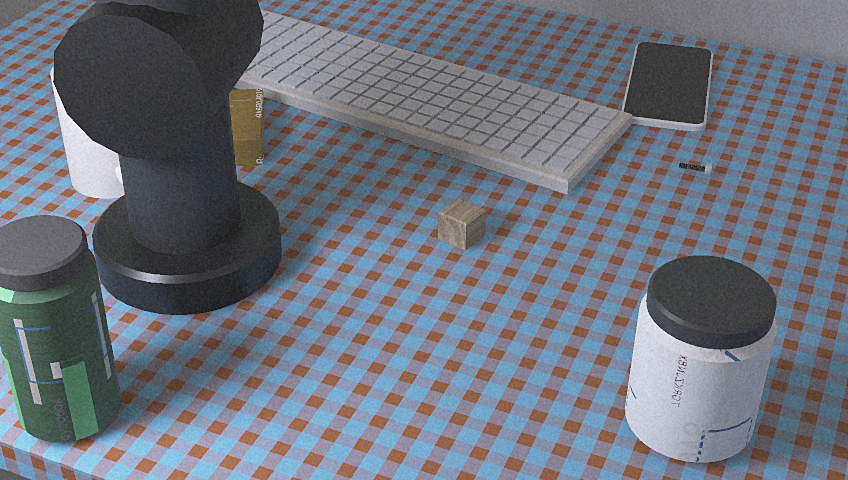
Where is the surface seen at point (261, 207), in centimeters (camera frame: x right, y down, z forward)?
(-12.0, -2.4, 88.4)

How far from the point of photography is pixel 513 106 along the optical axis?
3.435 feet

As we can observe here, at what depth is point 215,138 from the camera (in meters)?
0.801

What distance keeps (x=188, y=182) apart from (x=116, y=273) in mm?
86

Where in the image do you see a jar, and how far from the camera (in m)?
[55, 330], 0.680 m

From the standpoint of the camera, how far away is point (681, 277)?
27.65 inches

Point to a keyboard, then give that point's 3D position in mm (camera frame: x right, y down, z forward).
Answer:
(433, 103), at (8, -120, 1050)

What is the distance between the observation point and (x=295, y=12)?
1.239 m

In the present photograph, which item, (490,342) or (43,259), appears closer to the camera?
(43,259)

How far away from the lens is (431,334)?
822mm

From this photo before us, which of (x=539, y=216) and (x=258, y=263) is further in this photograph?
(x=539, y=216)

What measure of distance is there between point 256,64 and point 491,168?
0.266 m

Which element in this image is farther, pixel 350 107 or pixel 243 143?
pixel 350 107

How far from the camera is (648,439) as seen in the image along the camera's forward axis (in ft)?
2.382

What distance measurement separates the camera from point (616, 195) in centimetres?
96.4

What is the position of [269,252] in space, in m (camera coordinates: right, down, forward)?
(-0.110, 0.009, 0.853)

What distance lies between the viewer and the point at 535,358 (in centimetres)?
80.3

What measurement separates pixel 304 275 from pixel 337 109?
224mm

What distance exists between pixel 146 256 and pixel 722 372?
400 mm
